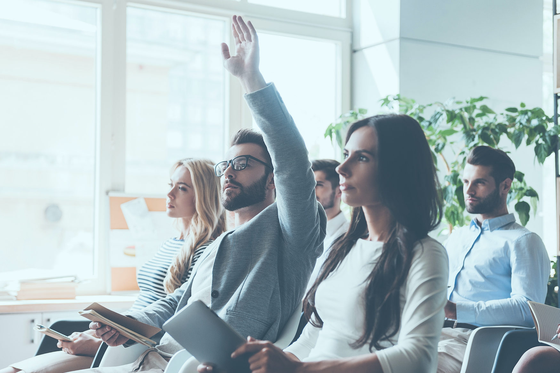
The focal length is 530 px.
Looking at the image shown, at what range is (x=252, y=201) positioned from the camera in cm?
179

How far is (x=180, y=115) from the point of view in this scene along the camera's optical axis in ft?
12.7

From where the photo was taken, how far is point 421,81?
3957 millimetres

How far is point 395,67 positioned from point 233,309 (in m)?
2.84

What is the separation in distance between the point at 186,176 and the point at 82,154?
4.91 feet

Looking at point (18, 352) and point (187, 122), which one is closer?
point (18, 352)

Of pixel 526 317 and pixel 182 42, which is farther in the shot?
pixel 182 42

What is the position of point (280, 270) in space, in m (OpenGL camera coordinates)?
(0.00, -0.27, -1.67)

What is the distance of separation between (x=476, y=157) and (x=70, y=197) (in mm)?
2573

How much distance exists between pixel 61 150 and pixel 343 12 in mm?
2489

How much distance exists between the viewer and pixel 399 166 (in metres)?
1.21

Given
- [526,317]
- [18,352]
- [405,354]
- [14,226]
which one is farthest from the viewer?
[14,226]

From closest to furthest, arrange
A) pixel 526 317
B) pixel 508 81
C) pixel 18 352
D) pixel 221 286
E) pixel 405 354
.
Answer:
pixel 405 354 → pixel 221 286 → pixel 526 317 → pixel 18 352 → pixel 508 81

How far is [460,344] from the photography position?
2.20 m

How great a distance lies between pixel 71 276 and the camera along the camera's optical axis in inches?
129

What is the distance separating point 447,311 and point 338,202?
90 centimetres

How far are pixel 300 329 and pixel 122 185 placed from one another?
2.19m

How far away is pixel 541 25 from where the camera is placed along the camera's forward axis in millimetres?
4332

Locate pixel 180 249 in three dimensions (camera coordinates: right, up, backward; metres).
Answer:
(-0.43, -0.27, -2.27)

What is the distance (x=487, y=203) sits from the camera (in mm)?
2602

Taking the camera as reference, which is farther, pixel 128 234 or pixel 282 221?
pixel 128 234

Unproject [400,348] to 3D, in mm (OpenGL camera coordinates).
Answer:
(242, -327, -1065)

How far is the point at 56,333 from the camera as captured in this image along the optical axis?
192cm
